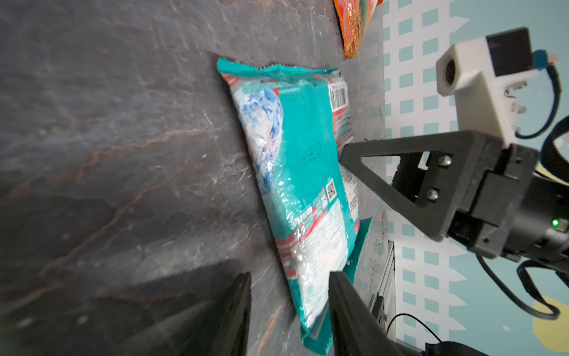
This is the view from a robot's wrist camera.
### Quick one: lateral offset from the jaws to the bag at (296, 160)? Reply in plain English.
I'd say 0.5 cm right.

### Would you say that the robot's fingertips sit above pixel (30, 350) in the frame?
Yes.

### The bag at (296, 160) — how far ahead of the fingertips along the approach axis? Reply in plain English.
That'd be 3.9 cm.

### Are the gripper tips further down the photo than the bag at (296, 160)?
Yes.

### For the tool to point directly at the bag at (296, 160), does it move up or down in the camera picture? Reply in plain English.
I'd say up.

